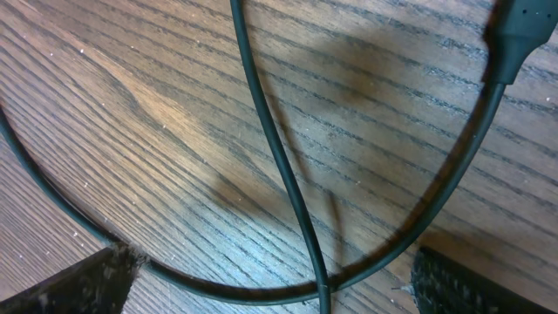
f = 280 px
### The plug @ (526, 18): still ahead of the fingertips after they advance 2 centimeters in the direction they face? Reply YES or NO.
NO

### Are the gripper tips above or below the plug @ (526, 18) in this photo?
In the photo, the gripper tips are below the plug @ (526, 18).

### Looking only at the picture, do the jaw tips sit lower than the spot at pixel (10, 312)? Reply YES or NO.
NO.

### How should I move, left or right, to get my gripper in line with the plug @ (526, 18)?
Confirmed: right.

